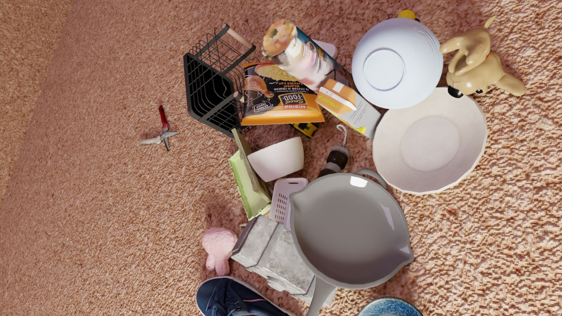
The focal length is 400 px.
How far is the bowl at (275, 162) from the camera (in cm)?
82.2
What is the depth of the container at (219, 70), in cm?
97.2
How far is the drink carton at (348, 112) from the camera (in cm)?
73.1
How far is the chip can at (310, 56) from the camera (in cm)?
74.9
